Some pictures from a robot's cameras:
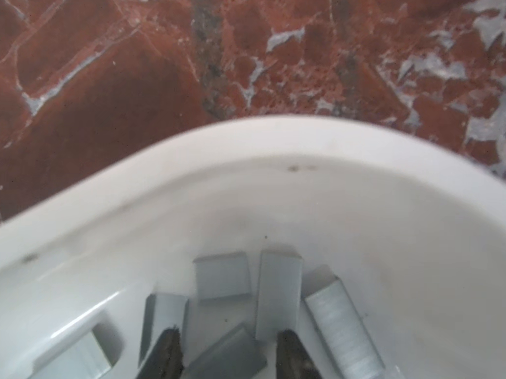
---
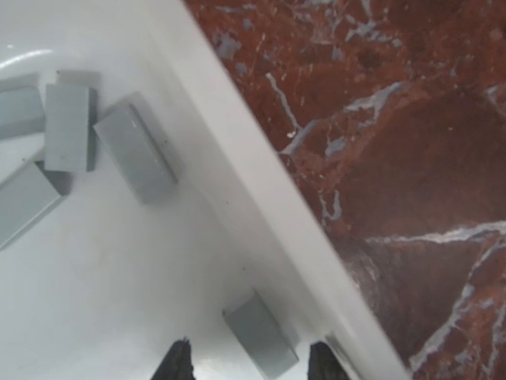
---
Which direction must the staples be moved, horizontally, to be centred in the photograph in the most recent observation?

Right.

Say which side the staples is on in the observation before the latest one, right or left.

Right.

